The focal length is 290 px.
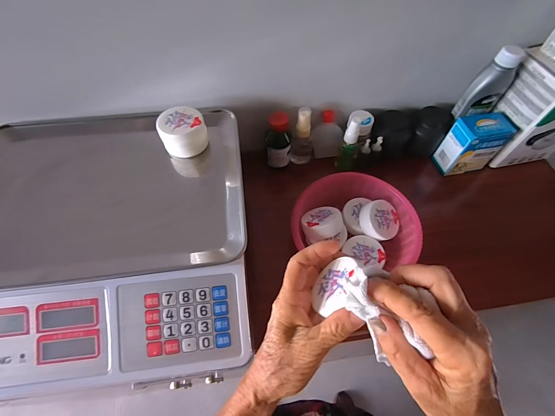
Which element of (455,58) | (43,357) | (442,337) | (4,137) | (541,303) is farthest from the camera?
(541,303)

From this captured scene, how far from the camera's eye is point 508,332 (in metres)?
1.341

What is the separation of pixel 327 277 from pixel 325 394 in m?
0.738

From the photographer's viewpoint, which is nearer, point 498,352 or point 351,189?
point 351,189

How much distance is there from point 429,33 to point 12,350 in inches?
30.58

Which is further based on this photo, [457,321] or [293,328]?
[293,328]

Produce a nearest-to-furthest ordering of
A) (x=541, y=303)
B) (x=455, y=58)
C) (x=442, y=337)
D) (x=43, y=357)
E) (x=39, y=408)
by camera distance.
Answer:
(x=442, y=337) → (x=43, y=357) → (x=455, y=58) → (x=39, y=408) → (x=541, y=303)

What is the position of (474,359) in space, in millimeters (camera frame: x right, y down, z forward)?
(121, 93, 177)

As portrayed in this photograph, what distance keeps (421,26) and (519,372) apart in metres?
1.559

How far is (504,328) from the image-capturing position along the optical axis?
4.433 ft

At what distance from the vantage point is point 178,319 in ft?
1.036

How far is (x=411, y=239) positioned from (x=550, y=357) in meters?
1.426

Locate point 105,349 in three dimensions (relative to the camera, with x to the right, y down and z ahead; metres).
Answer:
(-0.183, 0.151, 0.308)

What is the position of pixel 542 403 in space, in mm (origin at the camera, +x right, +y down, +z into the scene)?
(1144, 843, 1246)

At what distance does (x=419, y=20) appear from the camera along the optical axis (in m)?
0.545

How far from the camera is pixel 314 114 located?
484 millimetres

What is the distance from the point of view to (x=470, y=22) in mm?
488

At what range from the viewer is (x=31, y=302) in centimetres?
31.1

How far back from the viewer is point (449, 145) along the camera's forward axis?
0.468 meters

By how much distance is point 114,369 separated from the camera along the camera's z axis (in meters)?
0.305

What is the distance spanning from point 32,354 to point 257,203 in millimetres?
414

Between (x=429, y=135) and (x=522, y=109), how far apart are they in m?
0.124

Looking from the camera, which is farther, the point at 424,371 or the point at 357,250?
the point at 357,250
